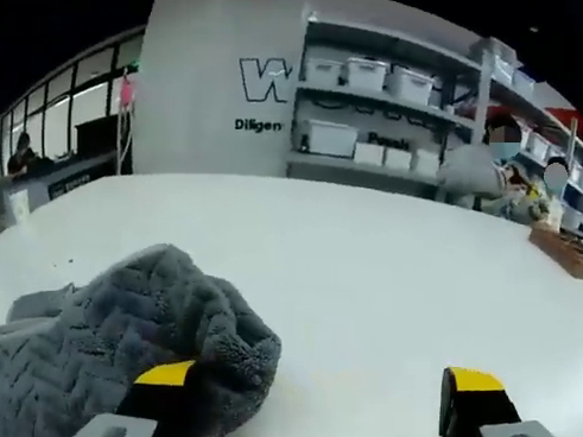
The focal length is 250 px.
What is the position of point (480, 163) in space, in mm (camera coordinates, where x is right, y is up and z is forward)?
(883, 302, 932)

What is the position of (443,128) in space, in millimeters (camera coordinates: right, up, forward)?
(1557, 1011, 2184)

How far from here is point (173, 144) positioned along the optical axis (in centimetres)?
228.0

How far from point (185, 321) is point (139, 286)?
0.038m

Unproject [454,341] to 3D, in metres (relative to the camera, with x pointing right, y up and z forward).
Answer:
(0.166, -0.121, 0.194)

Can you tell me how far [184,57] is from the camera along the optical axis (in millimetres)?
1983

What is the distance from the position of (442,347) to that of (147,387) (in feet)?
0.803

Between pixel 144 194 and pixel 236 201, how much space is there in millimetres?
275

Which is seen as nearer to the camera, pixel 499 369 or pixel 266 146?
pixel 499 369

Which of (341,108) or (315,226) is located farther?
(341,108)

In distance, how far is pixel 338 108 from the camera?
2232mm

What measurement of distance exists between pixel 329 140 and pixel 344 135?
0.439 feet

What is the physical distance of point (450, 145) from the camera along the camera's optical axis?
2202 mm

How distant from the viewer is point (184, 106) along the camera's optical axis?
217.2cm

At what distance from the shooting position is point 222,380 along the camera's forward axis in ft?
0.325

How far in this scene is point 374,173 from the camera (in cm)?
227.6

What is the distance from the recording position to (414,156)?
1993 millimetres

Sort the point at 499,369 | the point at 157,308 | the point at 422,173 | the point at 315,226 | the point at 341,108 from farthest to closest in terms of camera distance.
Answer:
1. the point at 341,108
2. the point at 422,173
3. the point at 315,226
4. the point at 499,369
5. the point at 157,308

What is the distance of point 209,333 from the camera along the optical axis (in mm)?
112

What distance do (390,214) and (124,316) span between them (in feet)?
1.856

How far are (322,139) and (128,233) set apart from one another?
6.002 feet

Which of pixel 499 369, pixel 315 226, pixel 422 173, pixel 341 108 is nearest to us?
pixel 499 369

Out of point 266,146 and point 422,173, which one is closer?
point 422,173
